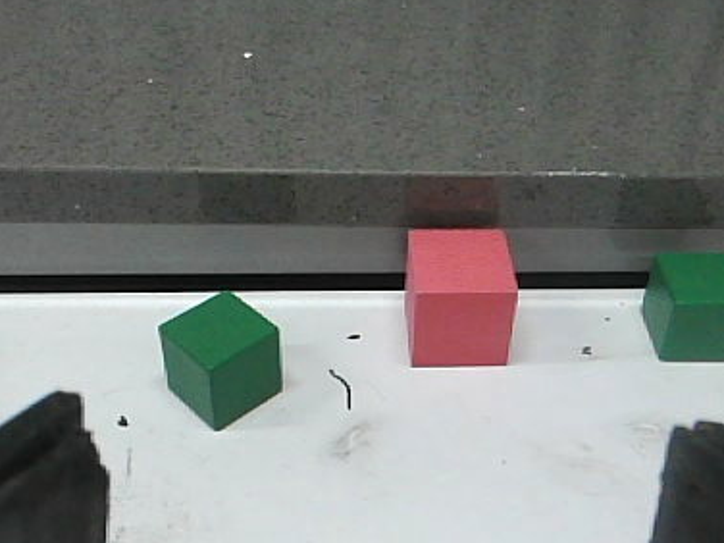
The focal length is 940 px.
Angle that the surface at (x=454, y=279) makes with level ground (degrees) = 1
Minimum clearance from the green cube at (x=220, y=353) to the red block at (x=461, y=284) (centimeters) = 7.6
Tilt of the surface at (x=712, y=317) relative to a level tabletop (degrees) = 90
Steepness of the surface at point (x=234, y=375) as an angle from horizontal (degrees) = 89
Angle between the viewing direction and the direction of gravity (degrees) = 51
